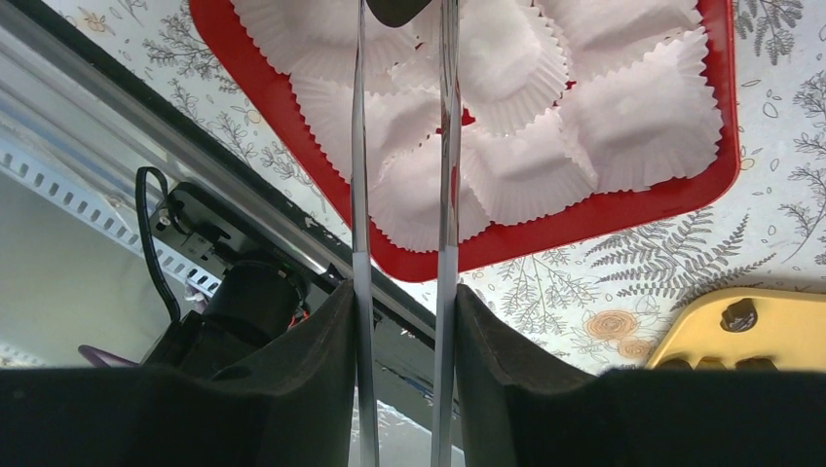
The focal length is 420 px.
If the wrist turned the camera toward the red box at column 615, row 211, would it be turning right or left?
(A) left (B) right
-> (B) right
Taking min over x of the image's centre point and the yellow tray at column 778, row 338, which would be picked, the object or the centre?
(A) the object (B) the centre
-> (B) the centre
